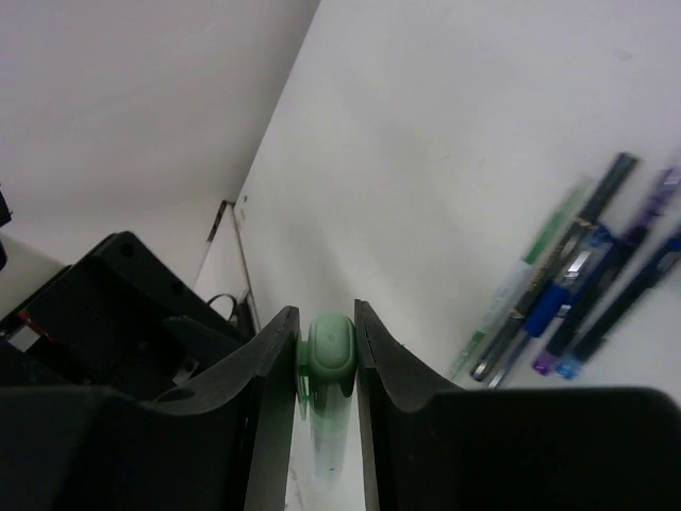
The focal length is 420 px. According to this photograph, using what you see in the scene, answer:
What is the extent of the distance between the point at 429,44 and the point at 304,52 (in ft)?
0.814

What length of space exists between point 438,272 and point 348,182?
15.1 cm

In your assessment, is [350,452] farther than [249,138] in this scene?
No

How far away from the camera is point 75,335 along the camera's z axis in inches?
7.98

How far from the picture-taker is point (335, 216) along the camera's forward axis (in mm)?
411

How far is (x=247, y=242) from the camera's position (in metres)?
0.612

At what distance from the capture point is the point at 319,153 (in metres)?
0.455

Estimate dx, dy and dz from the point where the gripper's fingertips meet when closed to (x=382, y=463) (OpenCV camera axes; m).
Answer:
(0.011, 0.009, -0.092)

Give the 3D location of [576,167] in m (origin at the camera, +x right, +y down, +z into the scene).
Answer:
(0.120, -0.047, 0.214)

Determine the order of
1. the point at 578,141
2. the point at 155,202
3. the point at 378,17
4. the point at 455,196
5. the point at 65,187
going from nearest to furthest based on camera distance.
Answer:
the point at 578,141 < the point at 455,196 < the point at 378,17 < the point at 65,187 < the point at 155,202

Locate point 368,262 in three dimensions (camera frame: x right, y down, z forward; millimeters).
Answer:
(22, 3, 355)

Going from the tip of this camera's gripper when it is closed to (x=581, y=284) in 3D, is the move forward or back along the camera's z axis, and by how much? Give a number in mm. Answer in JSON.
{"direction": "forward", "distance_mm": 51}

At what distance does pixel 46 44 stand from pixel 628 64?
1.921 feet

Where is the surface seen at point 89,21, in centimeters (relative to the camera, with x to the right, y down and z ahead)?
(-29.6, -27.7, 48.7)

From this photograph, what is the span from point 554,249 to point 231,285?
51.0 cm

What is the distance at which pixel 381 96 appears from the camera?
1.213ft

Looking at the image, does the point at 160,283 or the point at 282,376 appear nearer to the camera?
the point at 282,376

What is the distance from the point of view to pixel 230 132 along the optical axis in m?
0.633

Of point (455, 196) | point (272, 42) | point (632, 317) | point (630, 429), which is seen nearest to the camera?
point (630, 429)

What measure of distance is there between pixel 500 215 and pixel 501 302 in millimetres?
52

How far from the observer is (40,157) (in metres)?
0.570

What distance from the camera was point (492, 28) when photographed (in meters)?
0.272

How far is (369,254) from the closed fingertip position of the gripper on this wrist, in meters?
0.211

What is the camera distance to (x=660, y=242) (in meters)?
0.176

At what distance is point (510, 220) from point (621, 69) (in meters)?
0.090

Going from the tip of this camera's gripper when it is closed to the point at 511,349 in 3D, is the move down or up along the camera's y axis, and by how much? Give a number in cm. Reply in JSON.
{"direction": "down", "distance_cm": 3.0}
